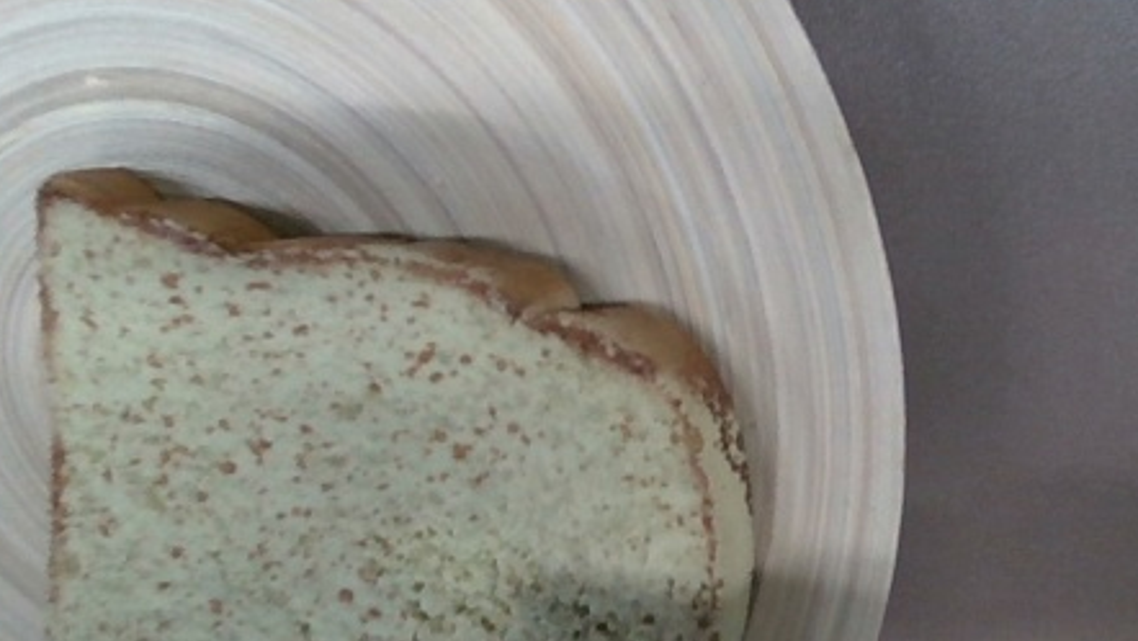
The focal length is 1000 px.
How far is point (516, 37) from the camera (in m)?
0.17
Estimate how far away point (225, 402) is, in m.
0.19
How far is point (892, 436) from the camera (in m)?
0.17
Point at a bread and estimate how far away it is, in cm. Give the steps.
Location: (354, 487)
Endpoints: (51, 445), (751, 583)
Size in pixels = √((751 - 51)² + (583 - 445)²) = 713 px
Actual size ≈ 14.1 cm
Distance = focal length × actual size / size in pixels = 1000 × 14.1 / 713 = 19.8 cm
